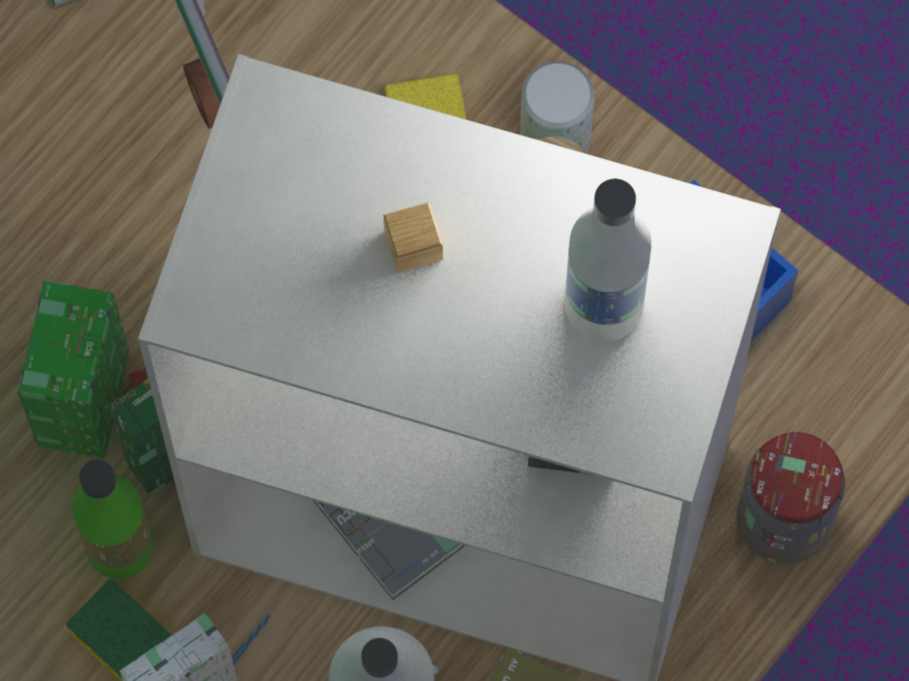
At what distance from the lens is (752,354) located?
3583 millimetres

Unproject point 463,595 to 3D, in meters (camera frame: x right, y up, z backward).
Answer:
(0.008, -0.231, -3.505)

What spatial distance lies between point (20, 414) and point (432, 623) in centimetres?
42.9

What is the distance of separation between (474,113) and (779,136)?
2.814 ft

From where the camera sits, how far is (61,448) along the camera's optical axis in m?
3.55

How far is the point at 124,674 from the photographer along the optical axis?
3.31m

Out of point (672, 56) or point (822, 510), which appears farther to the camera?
point (672, 56)

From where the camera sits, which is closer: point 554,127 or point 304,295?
point 304,295

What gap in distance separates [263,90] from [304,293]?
169mm

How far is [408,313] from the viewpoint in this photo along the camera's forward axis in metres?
2.94

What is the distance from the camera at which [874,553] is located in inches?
168.73

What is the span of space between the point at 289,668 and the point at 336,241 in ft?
2.15

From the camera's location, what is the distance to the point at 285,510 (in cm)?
353.1

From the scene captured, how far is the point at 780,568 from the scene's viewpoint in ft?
11.55

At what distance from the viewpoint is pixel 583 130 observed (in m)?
3.56

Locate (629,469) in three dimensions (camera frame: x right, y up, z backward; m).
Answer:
(0.130, -0.096, -2.896)

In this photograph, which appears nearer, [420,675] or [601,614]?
[420,675]

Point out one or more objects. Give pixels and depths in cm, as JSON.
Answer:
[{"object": "bottle", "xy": [608, 265], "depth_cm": 278.2}]
